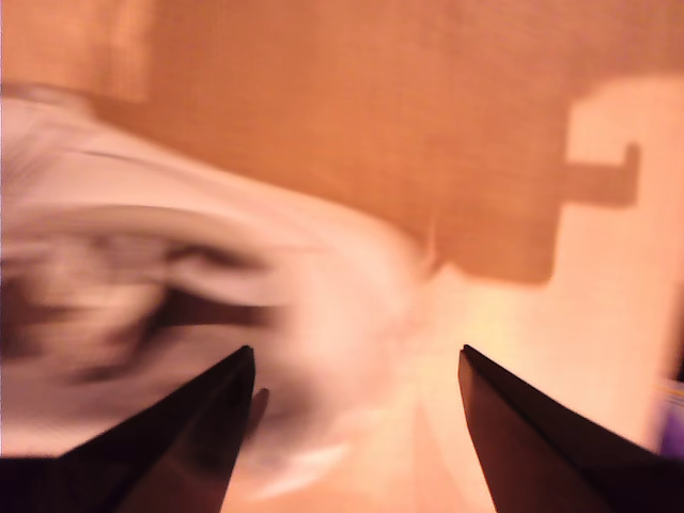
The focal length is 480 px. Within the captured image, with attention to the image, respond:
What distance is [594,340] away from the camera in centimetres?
18.3

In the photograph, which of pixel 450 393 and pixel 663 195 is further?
pixel 450 393

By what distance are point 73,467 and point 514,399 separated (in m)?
0.08

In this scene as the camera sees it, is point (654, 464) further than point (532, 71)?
No

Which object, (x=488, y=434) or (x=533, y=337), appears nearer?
(x=488, y=434)

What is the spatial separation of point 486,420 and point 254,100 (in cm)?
15.4

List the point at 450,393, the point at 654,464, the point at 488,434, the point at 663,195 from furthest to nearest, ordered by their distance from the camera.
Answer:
the point at 450,393 > the point at 663,195 > the point at 488,434 > the point at 654,464

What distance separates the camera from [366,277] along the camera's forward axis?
200 millimetres

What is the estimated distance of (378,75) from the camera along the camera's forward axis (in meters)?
0.19

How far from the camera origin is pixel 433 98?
0.609ft

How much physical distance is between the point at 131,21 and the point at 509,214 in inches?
7.05

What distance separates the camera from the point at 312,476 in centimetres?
21.9

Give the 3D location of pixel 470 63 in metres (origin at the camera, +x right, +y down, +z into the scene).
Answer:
(0.045, -0.072, 0.181)

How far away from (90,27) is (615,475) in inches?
9.88

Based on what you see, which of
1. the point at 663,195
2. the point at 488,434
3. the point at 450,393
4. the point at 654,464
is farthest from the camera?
the point at 450,393

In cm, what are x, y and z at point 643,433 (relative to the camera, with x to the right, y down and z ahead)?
(11.1, 6.7, 18.4)

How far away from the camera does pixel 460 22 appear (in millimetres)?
180

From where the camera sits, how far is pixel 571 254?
18.1 cm

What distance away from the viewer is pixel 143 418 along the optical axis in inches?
3.59

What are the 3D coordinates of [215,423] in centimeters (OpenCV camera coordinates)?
(-2.8, 3.5, 10.2)

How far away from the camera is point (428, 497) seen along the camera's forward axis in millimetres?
208

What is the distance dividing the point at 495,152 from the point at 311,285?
90 millimetres

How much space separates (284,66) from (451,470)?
181 mm
